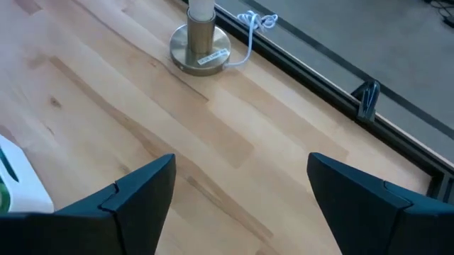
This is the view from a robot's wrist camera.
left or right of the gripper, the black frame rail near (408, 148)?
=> Right
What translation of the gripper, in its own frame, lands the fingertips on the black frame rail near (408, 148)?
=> 25.5 cm right, 9.3 cm down, 20.5 cm forward
